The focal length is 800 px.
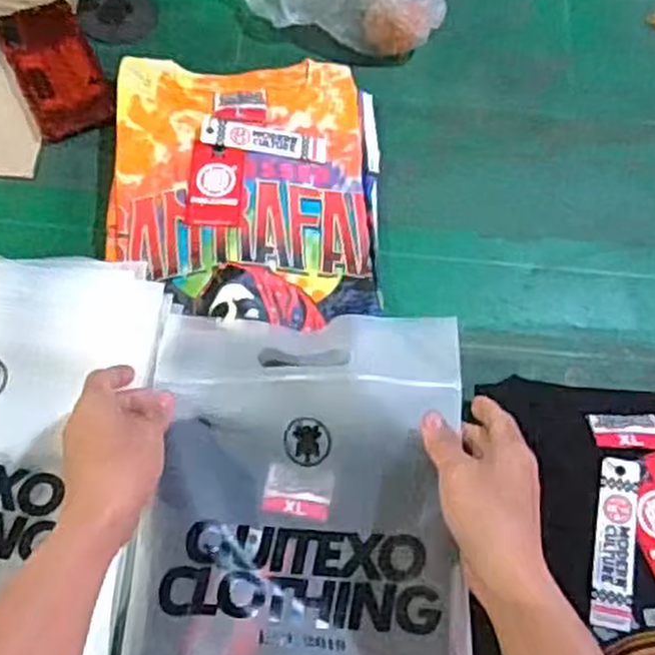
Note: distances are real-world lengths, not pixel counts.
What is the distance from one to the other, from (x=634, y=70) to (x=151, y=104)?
1.650ft

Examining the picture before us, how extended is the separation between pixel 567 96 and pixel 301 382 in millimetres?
435

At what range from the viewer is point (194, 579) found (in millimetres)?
550

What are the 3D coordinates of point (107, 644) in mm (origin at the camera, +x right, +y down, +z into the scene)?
(-153, 219, 550)

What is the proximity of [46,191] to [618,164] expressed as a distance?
0.547 metres

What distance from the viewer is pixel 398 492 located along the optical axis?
586mm

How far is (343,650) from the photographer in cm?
54.9

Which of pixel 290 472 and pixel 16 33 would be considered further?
pixel 16 33

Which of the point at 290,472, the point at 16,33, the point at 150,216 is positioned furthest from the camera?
the point at 16,33

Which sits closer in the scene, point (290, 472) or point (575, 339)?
point (290, 472)

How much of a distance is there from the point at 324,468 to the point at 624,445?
0.724 feet

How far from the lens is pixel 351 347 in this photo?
0.625 m

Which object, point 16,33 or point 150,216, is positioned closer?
point 150,216

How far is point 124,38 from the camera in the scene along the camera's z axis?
2.764ft

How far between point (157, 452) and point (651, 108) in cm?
61.5

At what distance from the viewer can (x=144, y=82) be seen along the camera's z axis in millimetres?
747

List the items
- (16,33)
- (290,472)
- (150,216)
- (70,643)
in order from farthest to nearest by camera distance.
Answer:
(16,33) > (150,216) > (290,472) > (70,643)

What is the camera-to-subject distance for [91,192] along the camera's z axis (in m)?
0.726

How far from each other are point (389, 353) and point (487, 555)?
178 mm

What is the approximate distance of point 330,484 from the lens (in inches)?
23.39

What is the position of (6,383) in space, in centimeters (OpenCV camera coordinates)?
(-25.6, 4.4, 62.4)

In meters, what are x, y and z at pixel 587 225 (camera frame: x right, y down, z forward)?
(0.242, -0.095, 0.751)

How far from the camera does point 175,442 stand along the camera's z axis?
0.610 metres
